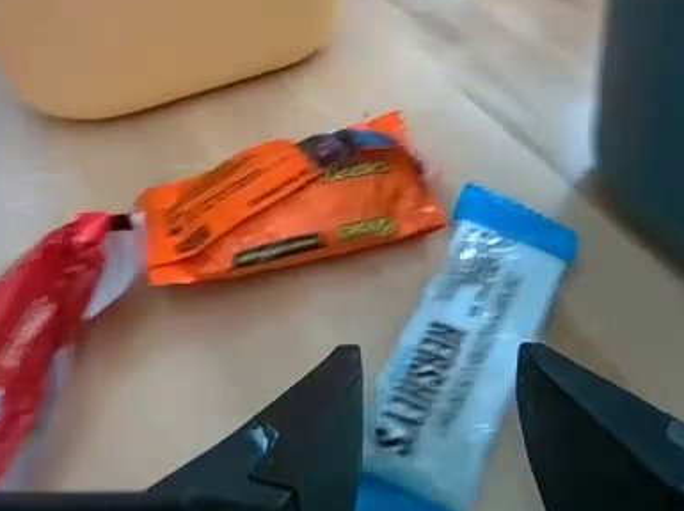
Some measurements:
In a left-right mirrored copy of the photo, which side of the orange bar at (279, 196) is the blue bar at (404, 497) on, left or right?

Left

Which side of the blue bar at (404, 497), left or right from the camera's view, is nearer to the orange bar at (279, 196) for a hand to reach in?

Left

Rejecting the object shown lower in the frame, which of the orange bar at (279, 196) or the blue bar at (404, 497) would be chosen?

The orange bar

